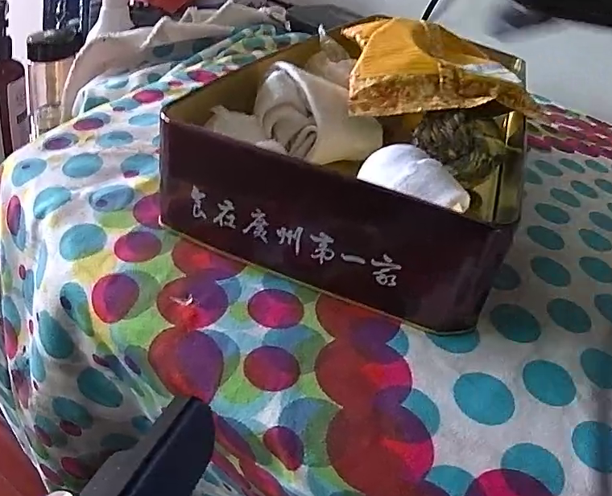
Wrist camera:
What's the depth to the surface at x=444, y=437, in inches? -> Roughly 6.1 inches from the viewpoint.
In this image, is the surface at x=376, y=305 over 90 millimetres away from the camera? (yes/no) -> yes
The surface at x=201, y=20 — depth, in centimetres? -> Estimated at 49.4 centimetres.
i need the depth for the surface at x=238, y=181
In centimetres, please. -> 19.3 centimetres from the camera.
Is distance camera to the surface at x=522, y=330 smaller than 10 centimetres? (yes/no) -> no
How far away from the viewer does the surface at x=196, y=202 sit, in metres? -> I'd estimate 0.209 metres.
